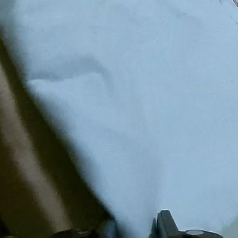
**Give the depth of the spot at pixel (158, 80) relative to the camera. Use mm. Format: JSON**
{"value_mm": 196}

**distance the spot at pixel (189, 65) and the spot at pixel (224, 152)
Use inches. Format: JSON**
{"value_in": 2.6}

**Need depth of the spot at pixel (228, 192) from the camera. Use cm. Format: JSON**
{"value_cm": 18.3}

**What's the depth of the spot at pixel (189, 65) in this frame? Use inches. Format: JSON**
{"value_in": 8.5}

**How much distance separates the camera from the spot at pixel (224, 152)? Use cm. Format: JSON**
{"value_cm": 19.5}

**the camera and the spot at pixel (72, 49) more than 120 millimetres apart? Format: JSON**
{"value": true}

